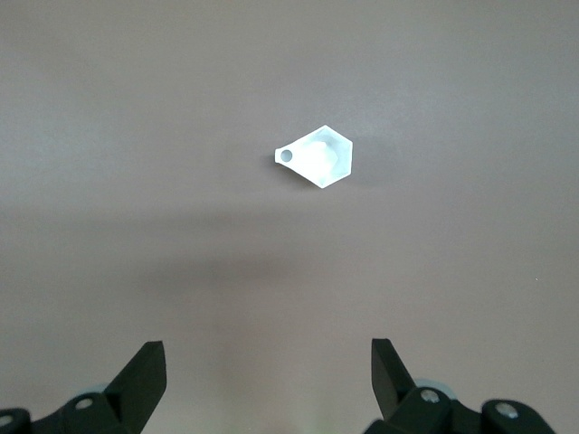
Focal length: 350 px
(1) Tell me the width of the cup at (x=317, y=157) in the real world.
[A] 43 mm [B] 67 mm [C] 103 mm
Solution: C
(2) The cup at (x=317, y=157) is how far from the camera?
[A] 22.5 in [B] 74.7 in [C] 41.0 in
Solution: A
